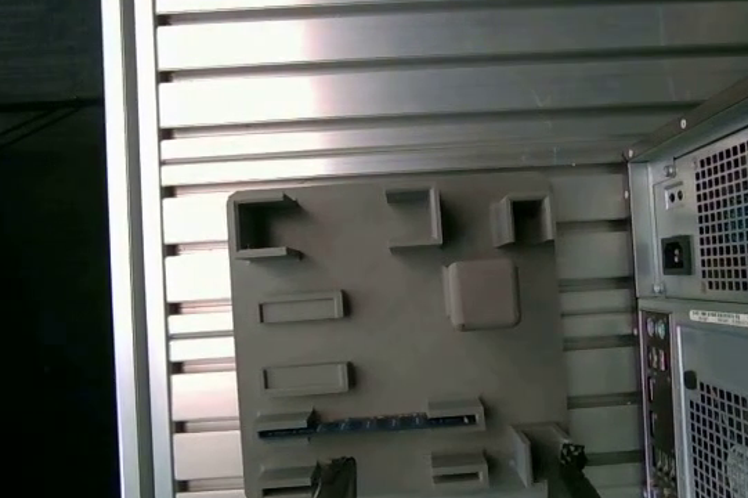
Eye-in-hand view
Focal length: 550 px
If the grey fixture plate at column 339, row 263 and the grey holder block at column 520, row 215 were each laid flat in a case, which would need the longer case, the grey fixture plate at column 339, row 263 or the grey holder block at column 520, row 215?
the grey fixture plate
Is a small cleared corner of the counter enough for the grey fixture plate at column 339, row 263 if it's enough for the grey holder block at column 520, row 215?
no
After a pan to centre the grey holder block at column 520, row 215 that stops halfway, on which side of centre does the grey holder block at column 520, row 215 remain, right or left?
right
